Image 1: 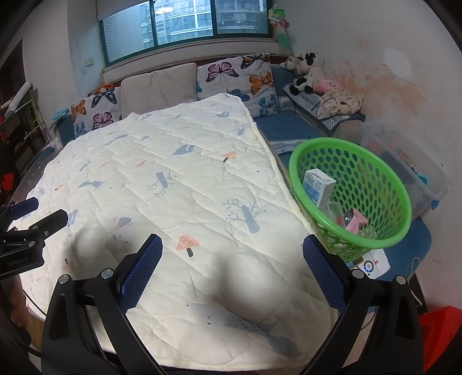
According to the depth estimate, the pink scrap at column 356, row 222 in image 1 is 32.5 centimetres from the camera.
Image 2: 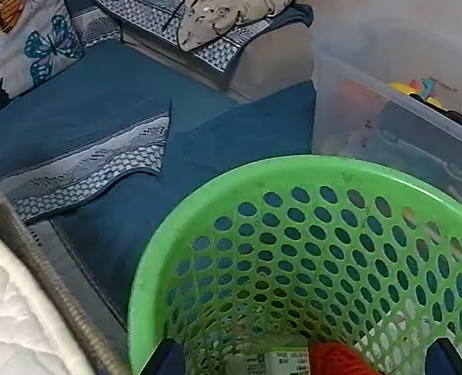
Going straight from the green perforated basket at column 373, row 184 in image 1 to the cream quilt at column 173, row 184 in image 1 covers 43.0 centimetres.
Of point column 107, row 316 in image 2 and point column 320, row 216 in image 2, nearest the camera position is point column 320, row 216 in image 2.
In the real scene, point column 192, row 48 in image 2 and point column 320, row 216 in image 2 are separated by 66.7 centimetres, point to point.
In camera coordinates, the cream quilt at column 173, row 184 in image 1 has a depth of 27.9 centimetres.
